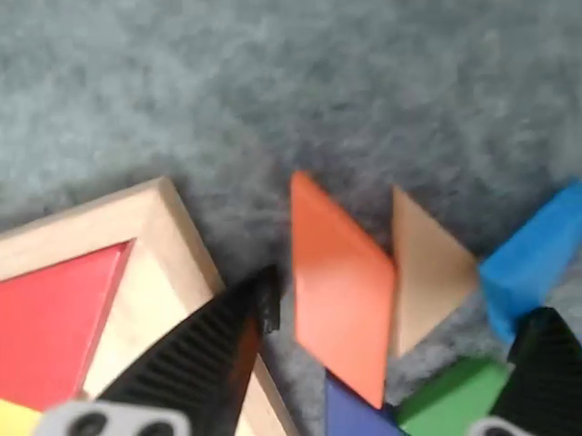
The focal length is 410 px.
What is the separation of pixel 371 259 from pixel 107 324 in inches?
3.19

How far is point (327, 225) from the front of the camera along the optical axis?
9.6 cm

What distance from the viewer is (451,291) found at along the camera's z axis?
0.107 meters

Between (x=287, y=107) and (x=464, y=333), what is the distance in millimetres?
85

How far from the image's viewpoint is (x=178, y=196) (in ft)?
0.341

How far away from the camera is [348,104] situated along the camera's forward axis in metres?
0.094

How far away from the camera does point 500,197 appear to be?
10.3cm

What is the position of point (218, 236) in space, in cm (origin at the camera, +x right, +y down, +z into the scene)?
(-2.2, 0.5, 11.1)

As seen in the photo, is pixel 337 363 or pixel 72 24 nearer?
pixel 72 24

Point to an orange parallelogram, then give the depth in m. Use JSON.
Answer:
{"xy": [341, 286], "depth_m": 0.104}

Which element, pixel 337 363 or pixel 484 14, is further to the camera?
pixel 337 363

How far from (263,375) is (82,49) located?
99mm

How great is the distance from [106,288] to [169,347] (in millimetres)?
30

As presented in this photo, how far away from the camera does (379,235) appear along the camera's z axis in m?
0.109

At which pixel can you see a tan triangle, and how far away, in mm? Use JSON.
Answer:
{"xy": [427, 267], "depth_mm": 104}

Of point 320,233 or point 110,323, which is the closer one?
point 320,233

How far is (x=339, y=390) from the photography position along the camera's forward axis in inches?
4.94

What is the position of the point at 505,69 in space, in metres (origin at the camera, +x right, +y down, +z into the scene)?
(0.045, -0.032, 0.090)

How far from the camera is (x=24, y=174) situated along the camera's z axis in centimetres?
10.6
